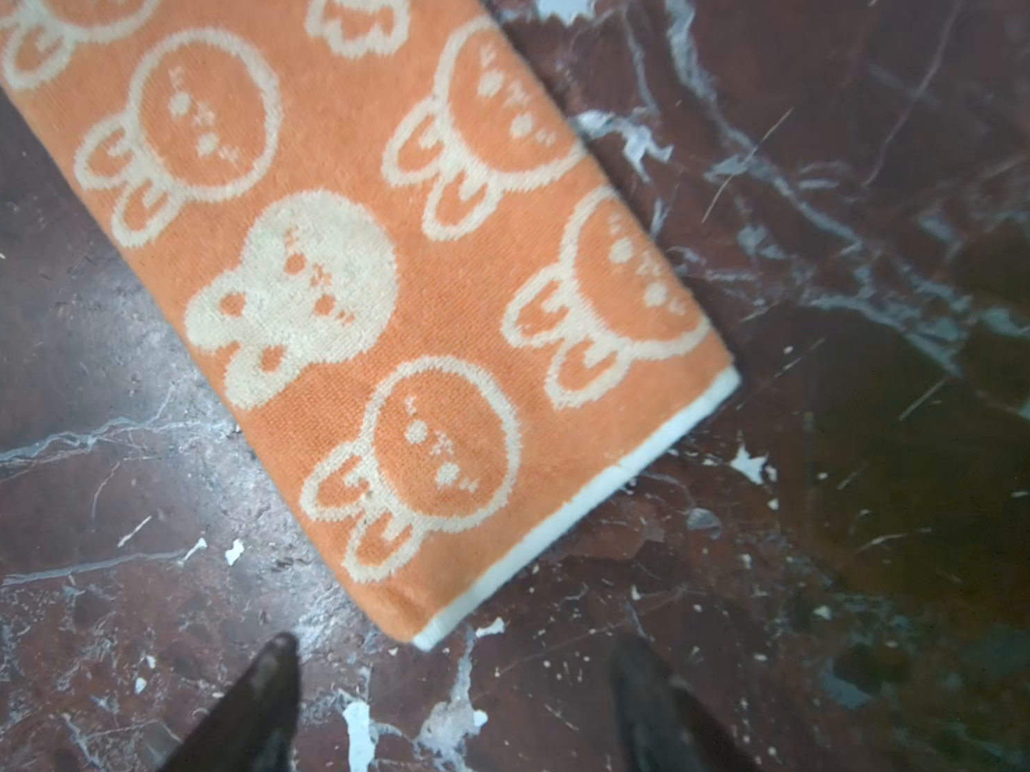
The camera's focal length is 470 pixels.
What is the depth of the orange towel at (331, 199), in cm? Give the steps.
Actual span ≈ 12.9 cm
Edge pixels: (167, 315), (523, 64)
Span in pixels = sqrt((523 - 167)^2 + (315 - 64)^2) = 436 px
Distance = focal length * actual span / span in pixels = 470 * 12.9 / 436 = 13.9 cm
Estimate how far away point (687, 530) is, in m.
0.158
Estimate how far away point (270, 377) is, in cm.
14.4
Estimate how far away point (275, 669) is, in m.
0.083
